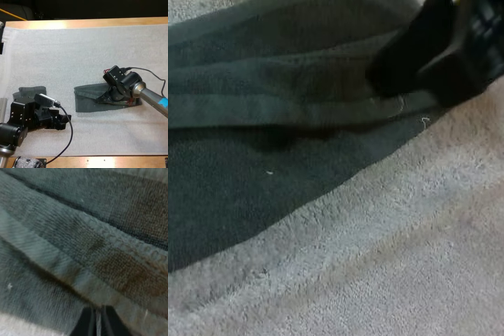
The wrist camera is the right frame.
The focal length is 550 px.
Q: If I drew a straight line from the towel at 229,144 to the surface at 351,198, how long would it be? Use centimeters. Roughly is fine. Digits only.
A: 8
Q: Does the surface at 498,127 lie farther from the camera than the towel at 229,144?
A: yes
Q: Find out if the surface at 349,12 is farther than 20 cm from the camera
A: yes
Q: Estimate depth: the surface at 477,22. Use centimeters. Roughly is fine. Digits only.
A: 25
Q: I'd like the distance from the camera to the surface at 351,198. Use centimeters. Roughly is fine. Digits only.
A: 34
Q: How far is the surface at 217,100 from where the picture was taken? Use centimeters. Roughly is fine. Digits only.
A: 31
